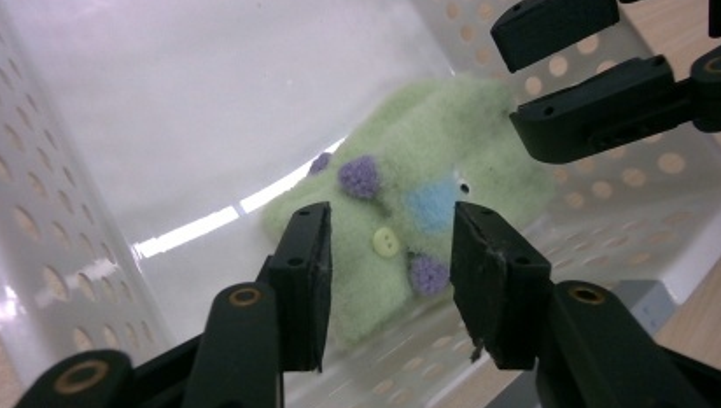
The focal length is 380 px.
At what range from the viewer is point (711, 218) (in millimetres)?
130

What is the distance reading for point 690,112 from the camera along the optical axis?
99mm

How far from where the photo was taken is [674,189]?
152 mm

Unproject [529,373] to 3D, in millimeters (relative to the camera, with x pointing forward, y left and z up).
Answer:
(103, -46, -46)

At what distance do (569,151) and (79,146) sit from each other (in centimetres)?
18.3

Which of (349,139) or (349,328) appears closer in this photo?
(349,328)

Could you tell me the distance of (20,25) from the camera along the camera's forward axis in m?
0.159

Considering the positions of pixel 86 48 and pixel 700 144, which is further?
pixel 86 48

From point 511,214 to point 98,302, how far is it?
0.144 m

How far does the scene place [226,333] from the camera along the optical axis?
61 millimetres

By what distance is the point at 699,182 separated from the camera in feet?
0.475

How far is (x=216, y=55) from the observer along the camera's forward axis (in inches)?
7.15

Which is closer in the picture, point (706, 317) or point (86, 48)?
point (86, 48)

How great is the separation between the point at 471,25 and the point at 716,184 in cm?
13.0

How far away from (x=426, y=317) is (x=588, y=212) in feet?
0.324

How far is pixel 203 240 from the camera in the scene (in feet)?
0.516

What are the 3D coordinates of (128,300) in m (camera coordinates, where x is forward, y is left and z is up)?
(0.127, 0.078, -0.032)
